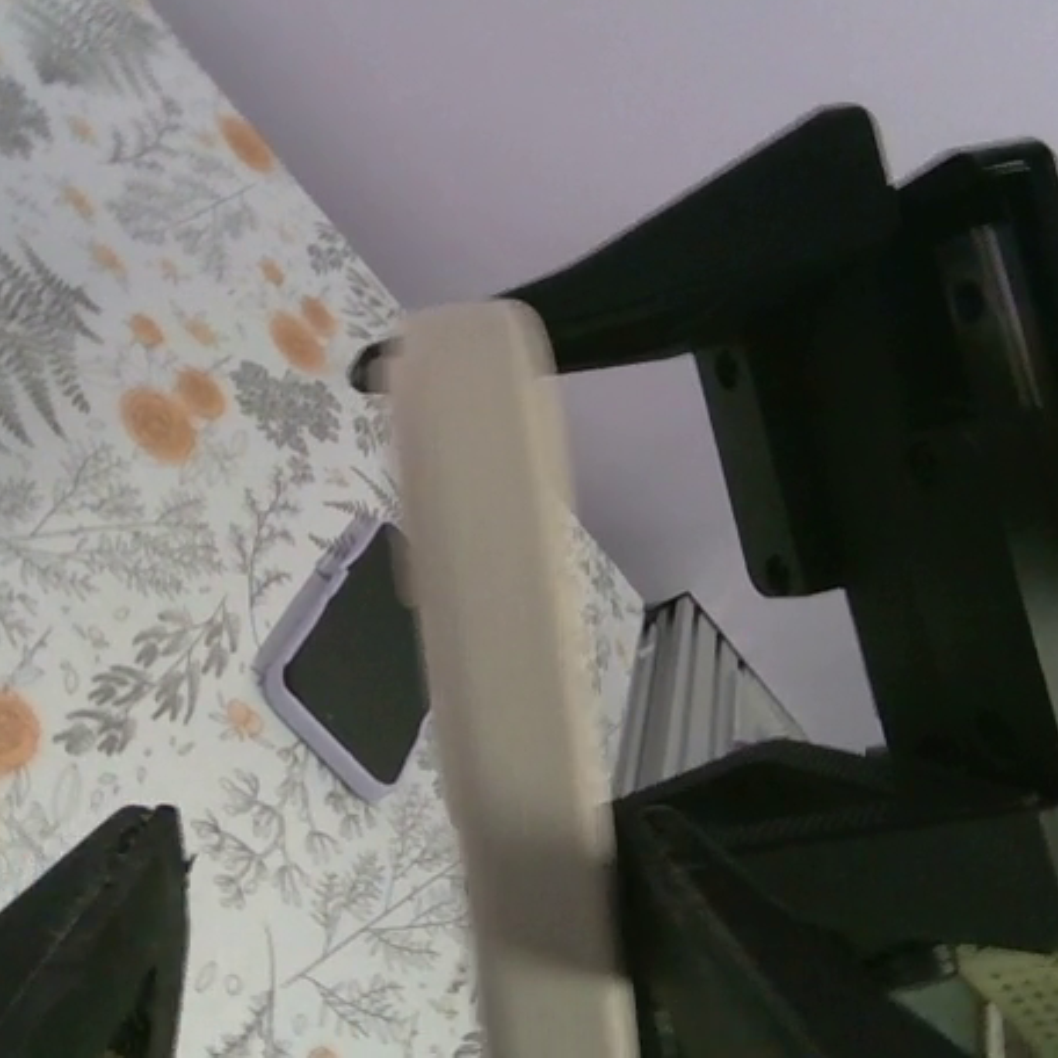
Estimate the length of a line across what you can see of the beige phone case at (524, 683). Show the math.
Actual size: about 1.3 cm
Edges: (430, 695), (582, 676)
Apparent size = sqrt((582 - 430)^2 + (695 - 676)^2) = 153 px
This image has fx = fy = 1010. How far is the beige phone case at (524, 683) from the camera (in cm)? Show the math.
Depth = focal length * actual size / apparent size = 1010 * 1.3 / 153 = 8.6 cm
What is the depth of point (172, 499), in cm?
43.9
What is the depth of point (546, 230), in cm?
71.8
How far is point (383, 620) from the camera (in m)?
0.48
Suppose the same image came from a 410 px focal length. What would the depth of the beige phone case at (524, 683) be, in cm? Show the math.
Depth = focal length * actual size / apparent size = 410 * 1.3 / 153 = 3.5 cm
